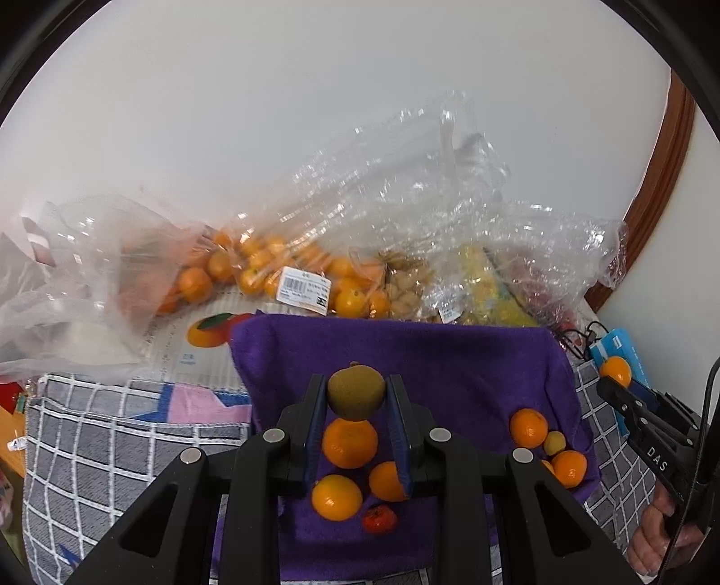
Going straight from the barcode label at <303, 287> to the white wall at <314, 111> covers 18.9 cm.
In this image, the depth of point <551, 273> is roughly 26.6 cm.
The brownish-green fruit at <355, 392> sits 10.9 cm from the camera.
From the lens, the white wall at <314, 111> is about 23.1 cm away.
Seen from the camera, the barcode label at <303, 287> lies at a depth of 27.3 cm.
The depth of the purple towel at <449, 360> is 27.1 cm.
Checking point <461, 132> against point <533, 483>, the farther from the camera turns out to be point <461, 132>.
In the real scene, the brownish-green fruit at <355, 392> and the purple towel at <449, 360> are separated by 18.9 cm, point to point.
